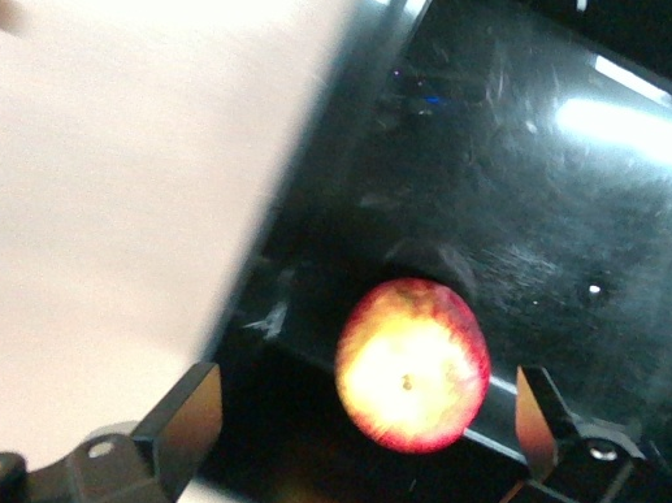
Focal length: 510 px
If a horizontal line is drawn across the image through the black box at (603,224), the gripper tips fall below it.
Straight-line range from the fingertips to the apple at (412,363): 6.9 centimetres.
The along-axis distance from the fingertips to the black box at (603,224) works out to 10.7 centimetres.
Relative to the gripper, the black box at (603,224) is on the right.
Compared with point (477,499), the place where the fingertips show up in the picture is higher.
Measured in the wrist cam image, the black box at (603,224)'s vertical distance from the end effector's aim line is 4.2 centimetres up.
